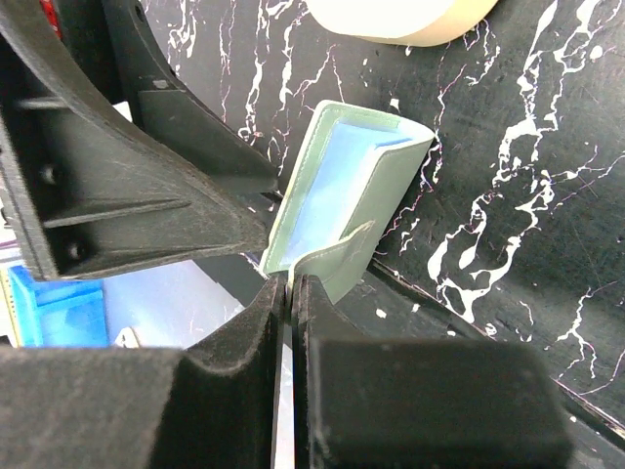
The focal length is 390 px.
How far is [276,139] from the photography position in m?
0.30

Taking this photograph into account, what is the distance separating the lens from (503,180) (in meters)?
0.20

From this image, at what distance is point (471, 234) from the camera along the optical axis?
21.3cm

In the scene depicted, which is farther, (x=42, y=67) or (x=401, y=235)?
(x=401, y=235)

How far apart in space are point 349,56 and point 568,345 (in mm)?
207

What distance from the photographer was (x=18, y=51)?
4.23 inches

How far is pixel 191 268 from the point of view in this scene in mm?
444

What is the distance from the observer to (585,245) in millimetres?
177

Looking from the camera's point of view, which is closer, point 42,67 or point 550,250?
point 42,67

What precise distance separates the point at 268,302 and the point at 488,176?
148 mm

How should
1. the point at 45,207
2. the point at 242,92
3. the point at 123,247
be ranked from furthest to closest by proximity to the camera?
the point at 242,92, the point at 123,247, the point at 45,207

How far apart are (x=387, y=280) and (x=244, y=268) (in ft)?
0.51

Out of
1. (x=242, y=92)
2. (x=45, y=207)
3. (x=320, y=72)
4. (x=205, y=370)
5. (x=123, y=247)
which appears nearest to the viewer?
(x=205, y=370)

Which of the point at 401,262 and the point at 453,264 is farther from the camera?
the point at 401,262

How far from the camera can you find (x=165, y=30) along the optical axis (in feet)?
1.27

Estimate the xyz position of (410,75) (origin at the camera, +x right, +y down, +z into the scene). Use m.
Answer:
(0.056, -0.093, 0.219)

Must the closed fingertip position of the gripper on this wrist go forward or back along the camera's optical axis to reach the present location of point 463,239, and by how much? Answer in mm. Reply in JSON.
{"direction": "forward", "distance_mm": 67}

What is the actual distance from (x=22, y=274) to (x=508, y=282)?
75.4 cm

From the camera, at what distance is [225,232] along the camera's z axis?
15.3 centimetres

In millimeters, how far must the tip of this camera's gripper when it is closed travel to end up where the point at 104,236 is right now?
76

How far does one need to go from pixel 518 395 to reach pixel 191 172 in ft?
0.43

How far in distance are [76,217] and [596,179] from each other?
0.21 m

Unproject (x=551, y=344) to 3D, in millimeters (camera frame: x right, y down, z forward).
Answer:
(122, 54, 195)

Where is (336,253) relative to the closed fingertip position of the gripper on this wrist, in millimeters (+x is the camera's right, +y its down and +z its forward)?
(18, -10, 19)

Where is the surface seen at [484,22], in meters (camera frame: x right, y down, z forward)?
(0.085, -0.106, 0.188)

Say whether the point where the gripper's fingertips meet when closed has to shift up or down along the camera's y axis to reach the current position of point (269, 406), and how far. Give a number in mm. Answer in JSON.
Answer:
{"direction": "down", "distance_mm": 21}

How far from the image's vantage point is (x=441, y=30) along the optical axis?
0.572 ft
